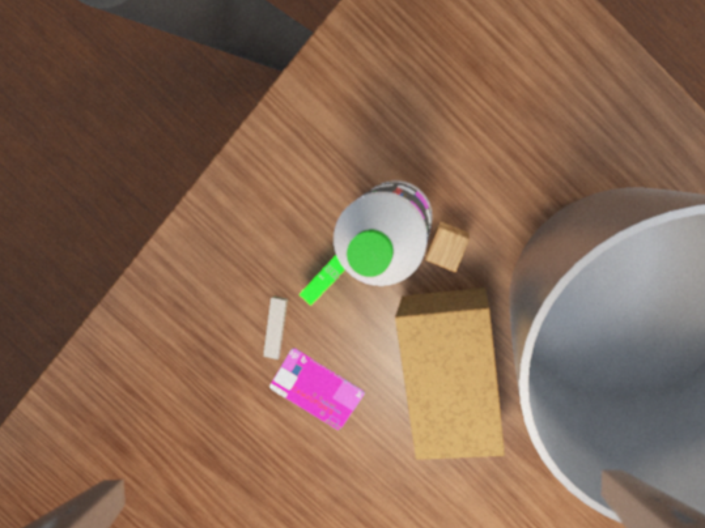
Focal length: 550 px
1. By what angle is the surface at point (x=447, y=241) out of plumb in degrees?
~90°
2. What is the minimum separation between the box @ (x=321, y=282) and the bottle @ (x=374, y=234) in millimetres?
~18 mm
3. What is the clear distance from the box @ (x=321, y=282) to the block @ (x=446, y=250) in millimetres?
~66 mm
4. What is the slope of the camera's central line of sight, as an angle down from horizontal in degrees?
~73°
